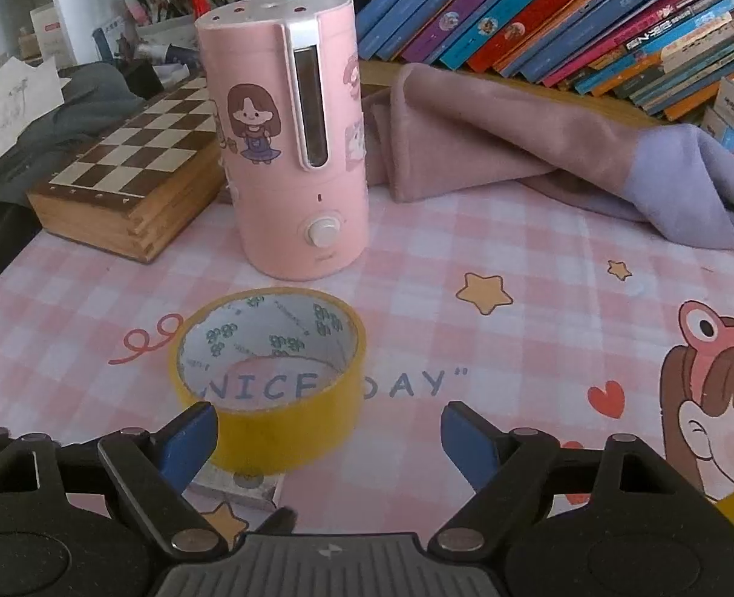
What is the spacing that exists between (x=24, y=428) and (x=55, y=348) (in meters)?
0.06

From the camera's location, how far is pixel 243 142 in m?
0.22

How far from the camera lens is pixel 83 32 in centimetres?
50.7

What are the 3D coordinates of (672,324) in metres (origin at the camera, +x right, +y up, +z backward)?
(0.214, -0.017, -0.262)

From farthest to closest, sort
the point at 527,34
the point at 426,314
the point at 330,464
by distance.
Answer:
the point at 527,34 → the point at 426,314 → the point at 330,464

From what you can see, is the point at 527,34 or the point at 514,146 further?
the point at 527,34

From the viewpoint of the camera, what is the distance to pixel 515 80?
426 mm

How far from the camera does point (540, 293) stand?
282 mm

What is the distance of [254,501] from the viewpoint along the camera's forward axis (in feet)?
0.61

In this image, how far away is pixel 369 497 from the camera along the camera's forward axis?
199 millimetres

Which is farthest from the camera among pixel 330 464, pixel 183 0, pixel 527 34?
pixel 183 0

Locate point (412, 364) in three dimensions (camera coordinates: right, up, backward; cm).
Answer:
(2.5, -3.6, -24.8)

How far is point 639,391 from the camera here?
230 mm

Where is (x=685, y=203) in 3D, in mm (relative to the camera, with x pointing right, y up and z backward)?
(265, 78, -299)

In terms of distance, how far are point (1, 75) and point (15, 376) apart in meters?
0.54

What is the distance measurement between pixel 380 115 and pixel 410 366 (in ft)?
0.70

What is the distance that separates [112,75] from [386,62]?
1.032 feet

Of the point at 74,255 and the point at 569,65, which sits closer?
the point at 74,255

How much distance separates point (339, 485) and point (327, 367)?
2.71 inches

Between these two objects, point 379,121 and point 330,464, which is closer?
point 330,464

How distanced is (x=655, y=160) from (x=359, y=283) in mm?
254

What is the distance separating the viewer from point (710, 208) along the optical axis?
0.991 ft

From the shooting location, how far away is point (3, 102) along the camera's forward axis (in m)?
0.41
